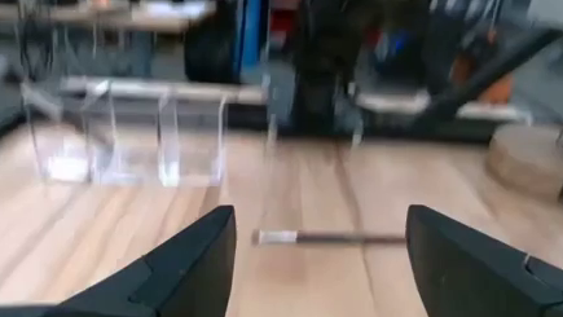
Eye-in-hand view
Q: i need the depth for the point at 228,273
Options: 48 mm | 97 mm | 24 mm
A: 97 mm
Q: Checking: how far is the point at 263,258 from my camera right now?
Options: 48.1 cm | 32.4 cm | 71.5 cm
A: 32.4 cm
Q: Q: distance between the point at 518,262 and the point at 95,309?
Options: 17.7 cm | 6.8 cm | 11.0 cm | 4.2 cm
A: 6.8 cm
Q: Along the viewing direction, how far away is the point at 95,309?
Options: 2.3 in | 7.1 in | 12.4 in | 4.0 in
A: 2.3 in
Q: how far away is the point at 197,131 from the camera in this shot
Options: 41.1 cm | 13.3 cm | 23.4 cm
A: 41.1 cm
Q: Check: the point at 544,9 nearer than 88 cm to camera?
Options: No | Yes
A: Yes
